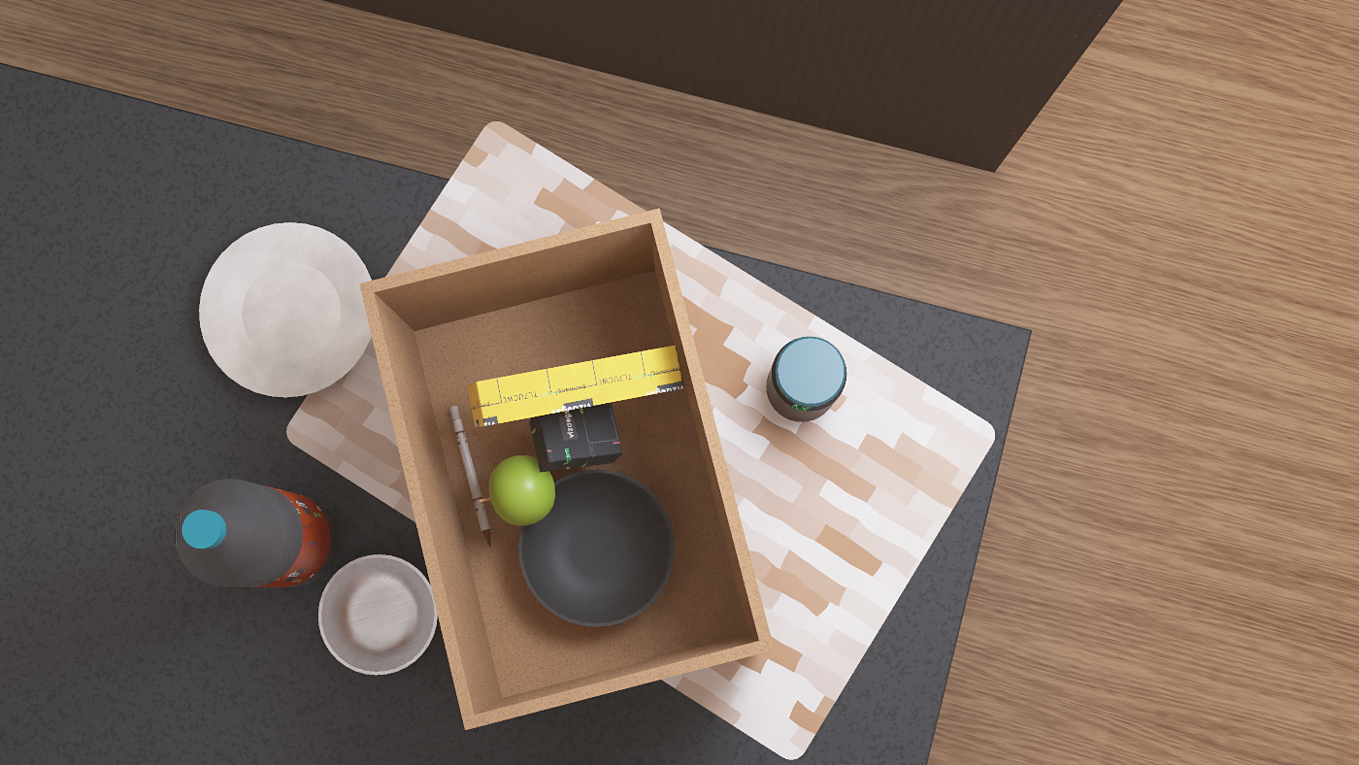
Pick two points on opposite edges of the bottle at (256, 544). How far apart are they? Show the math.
Real span ~ 8.4 cm
Edge pixels: (256, 483), (256, 586)
Span in pixels = 586 - 483 = 103 px
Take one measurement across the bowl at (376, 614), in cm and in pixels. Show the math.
Real span ~ 11.0 cm
Edge pixels: (363, 558), (391, 672)
Span in pixels = sqrt((391 - 363)**2 + (672 - 558)**2) = 117 px
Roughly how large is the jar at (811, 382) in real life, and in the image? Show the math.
Real span ~ 6.6 cm
Edge pixels: (772, 362), (839, 396)
Span in pixels = sqrt((839 - 772)**2 + (396 - 362)**2) = 75 px
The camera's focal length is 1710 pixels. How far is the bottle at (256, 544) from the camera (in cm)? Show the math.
Depth = focal length * real span / span in pixels = 1710 * 8.4 / 103 = 139.5 cm
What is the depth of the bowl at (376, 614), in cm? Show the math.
Depth = focal length * real span / span in pixels = 1710 * 11.0 / 117 = 160.8 cm
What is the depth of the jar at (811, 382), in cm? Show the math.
Depth = focal length * real span / span in pixels = 1710 * 6.6 / 75 = 150.5 cm
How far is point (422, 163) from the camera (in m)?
2.388
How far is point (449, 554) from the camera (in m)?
1.490
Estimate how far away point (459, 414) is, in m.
1.636
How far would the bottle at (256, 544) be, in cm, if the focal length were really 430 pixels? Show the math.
Depth = focal length * real span / span in pixels = 430 * 8.4 / 103 = 35.1 cm
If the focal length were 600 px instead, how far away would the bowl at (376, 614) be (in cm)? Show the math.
Depth = focal length * real span / span in pixels = 600 * 11.0 / 117 = 56.4 cm
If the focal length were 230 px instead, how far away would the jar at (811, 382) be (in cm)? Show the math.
Depth = focal length * real span / span in pixels = 230 * 6.6 / 75 = 20.2 cm
